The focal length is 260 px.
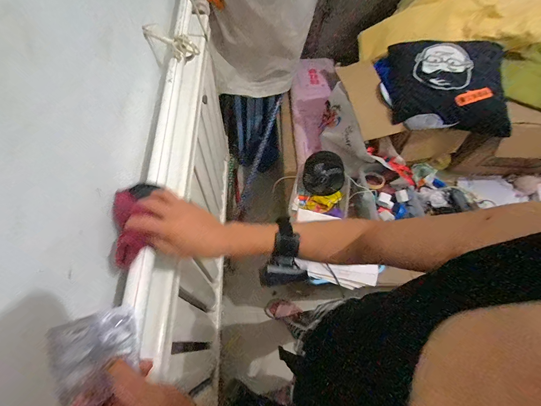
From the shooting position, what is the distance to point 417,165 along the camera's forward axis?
113.8 cm

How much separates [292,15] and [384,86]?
42.3 centimetres

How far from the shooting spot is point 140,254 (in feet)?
1.234

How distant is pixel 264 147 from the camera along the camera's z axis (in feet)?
4.395

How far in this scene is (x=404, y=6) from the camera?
1098mm

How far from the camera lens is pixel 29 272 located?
0.866 feet

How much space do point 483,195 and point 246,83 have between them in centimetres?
112.6

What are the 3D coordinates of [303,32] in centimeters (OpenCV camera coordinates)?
(12.9, -66.3, 99.5)

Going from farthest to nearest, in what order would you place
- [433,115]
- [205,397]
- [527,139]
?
[527,139] > [433,115] > [205,397]

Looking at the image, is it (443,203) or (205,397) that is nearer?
(205,397)

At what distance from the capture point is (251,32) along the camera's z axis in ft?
3.147

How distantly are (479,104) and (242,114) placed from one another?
3.402ft

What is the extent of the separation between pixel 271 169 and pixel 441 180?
0.794 metres

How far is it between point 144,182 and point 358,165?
81.1 cm

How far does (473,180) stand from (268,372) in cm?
127.8

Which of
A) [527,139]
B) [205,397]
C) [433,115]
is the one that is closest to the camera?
[205,397]

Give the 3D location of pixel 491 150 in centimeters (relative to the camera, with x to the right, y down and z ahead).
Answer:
(91.1, -21.7, 105.6)

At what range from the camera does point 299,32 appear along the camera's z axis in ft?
3.217

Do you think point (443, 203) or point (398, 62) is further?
point (443, 203)

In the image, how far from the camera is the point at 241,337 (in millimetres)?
1221

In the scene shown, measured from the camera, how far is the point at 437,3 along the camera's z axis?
3.251 ft

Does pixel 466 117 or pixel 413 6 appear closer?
pixel 466 117

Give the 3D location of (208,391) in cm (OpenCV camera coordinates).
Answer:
(-18.9, 57.8, 78.6)
